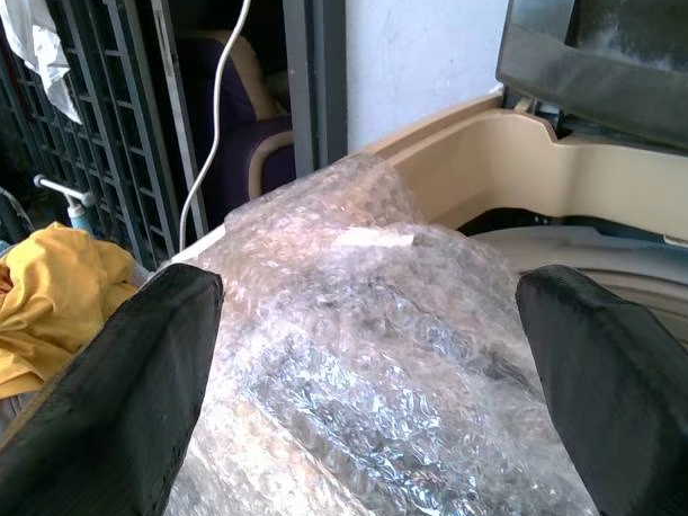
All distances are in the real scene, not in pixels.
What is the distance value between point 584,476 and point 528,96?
0.41 meters

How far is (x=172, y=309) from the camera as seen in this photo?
0.07 m

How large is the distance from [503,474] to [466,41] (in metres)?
0.62

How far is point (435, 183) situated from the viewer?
13.82 inches

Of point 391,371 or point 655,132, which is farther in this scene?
point 655,132

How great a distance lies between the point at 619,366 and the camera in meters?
0.07

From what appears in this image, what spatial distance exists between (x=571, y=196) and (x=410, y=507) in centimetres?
36.3

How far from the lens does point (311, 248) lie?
0.21m

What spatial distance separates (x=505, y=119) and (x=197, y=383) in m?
0.38

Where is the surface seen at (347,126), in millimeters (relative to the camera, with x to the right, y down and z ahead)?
(6, -236, 812)

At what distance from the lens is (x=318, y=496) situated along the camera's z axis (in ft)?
0.45

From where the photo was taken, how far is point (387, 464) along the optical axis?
0.437ft

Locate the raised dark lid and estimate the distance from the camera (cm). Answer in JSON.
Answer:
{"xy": [606, 55], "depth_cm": 37.2}

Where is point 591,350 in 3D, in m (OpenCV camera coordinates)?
(0.040, 0.015, 0.074)

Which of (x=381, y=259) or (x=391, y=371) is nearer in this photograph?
(x=391, y=371)

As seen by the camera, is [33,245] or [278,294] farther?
[33,245]

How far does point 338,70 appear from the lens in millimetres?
758

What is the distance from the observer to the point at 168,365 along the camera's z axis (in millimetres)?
70
